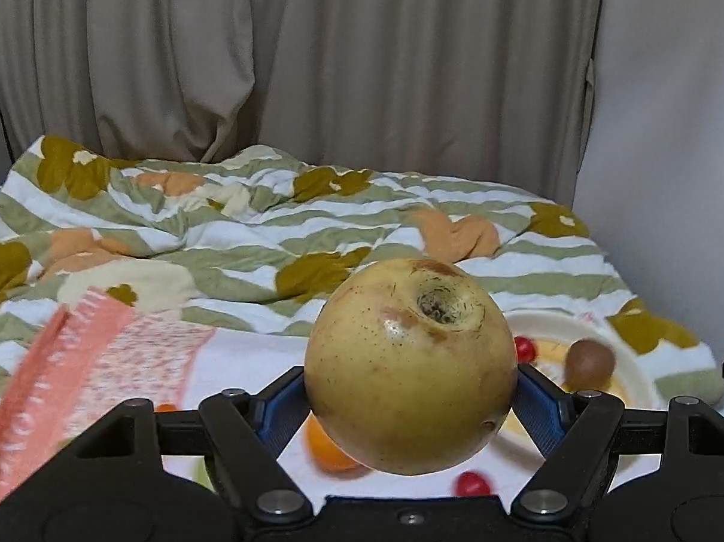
> Suppose the red cherry tomato at (472, 481) gets flicked horizontally so it crosses the whole picture before leaving. Does it go right or left? Format: JSON
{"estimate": "left"}
> Which side of the photo is the red cherry tomato at (472, 481) on, right or left? Format: JSON
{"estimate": "right"}
